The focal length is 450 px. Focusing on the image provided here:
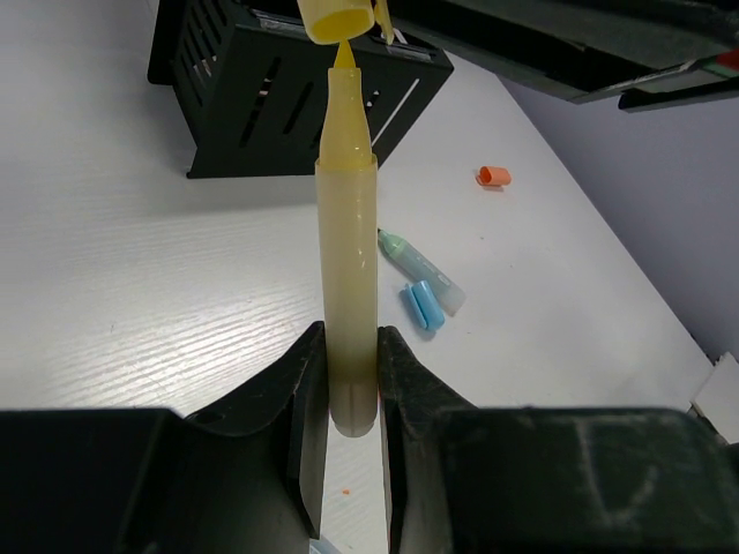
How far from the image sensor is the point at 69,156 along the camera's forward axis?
0.295 metres

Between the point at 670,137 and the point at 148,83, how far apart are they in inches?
26.66

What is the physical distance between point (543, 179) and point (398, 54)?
391 millimetres

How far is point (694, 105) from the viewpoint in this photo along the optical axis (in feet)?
2.032

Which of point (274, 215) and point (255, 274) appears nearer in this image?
point (255, 274)

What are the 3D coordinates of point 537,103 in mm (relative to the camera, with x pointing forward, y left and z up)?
(770, -282, 309)

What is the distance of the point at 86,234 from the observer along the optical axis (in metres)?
0.275

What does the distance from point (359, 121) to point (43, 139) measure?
296 millimetres

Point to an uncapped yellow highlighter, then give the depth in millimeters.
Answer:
(346, 266), 106 millimeters

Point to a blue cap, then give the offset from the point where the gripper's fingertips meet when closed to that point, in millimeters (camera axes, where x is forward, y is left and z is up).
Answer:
(422, 306), offset (222, -46, -3)

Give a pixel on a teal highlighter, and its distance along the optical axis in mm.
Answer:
(418, 268), 398 mm

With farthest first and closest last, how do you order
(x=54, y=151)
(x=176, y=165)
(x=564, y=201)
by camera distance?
(x=564, y=201)
(x=176, y=165)
(x=54, y=151)

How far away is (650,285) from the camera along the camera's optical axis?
64.7 centimetres

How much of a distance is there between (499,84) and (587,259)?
33.5 centimetres

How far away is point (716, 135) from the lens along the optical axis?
0.610 m

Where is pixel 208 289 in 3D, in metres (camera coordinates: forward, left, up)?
(0.299, 0.109, -0.004)

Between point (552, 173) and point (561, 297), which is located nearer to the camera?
point (561, 297)

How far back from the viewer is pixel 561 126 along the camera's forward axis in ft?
2.467

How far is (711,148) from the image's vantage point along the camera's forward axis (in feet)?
2.023

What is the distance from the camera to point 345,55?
9.3 centimetres
